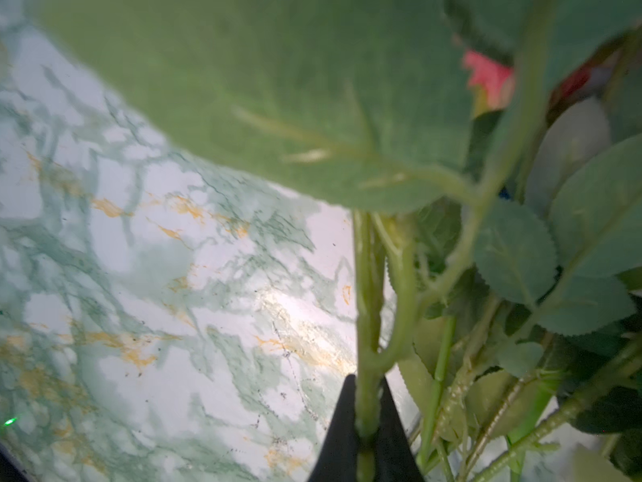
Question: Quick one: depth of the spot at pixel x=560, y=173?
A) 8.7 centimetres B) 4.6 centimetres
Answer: A) 8.7 centimetres

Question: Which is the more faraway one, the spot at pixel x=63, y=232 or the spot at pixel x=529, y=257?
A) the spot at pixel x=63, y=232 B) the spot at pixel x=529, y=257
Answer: A) the spot at pixel x=63, y=232

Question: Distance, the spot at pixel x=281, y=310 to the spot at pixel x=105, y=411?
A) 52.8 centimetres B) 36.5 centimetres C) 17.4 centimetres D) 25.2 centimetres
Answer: C) 17.4 centimetres

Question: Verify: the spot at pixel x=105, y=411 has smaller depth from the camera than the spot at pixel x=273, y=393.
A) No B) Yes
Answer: A) No

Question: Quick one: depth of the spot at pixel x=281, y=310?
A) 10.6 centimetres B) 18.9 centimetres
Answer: B) 18.9 centimetres

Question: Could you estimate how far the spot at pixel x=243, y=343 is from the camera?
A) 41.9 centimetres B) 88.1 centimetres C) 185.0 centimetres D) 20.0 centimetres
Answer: D) 20.0 centimetres

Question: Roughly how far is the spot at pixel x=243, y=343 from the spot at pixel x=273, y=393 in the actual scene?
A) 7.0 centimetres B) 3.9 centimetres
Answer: B) 3.9 centimetres

